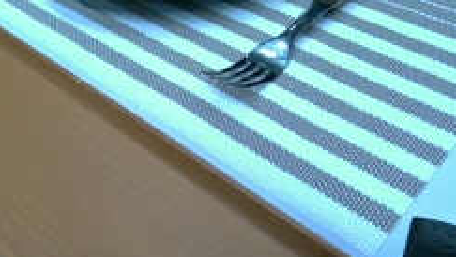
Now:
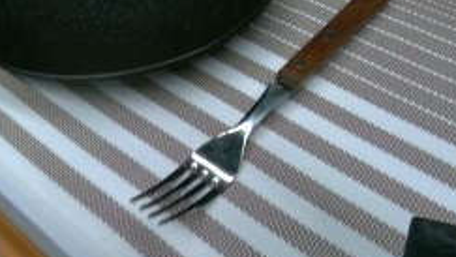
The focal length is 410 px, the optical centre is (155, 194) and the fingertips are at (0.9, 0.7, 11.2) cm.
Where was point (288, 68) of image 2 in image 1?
out of view
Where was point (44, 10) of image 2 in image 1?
out of view
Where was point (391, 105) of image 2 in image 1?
[416, 20]
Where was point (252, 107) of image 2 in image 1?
[293, 22]
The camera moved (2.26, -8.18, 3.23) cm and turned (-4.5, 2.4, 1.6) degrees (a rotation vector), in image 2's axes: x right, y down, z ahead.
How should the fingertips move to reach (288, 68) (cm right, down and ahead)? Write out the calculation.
Same point in image 1: out of view, so can't triangulate
Depth by eye ≈ 20.6 cm
Right of the camera = (x - centre x) · depth / focal length = (288 - 155) · 20.6 / 410 = 6.7 cm
Down from the camera = (y - centre y) · depth / focal length = (68 - 194) · 20.6 / 410 = -6.3 cm
Offset = (right, down, depth) - fingertips = (6.7, -6.3, 20.6) - (0.9, 0.7, 11.2) = (5.8, -7.0, 9.4) cm
Would closing now pinch that exact spot? no
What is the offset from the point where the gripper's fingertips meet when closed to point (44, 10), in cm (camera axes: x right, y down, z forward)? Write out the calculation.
Same point in image 1: out of view, so can't triangulate
Depth by eye ≈ 25.2 cm
Right of the camera = (x - centre x) · depth / focal length = (44 - 155) · 25.2 / 410 = -6.8 cm
Down from the camera = (y - centre y) · depth / focal length = (10 - 194) · 25.2 / 410 = -11.3 cm
Offset = (right, down, depth) - fingertips = (-6.8, -11.3, 25.2) - (0.9, 0.7, 11.2) = (-7.7, -12.0, 14.0) cm
Would closing now pinch that exact spot? no
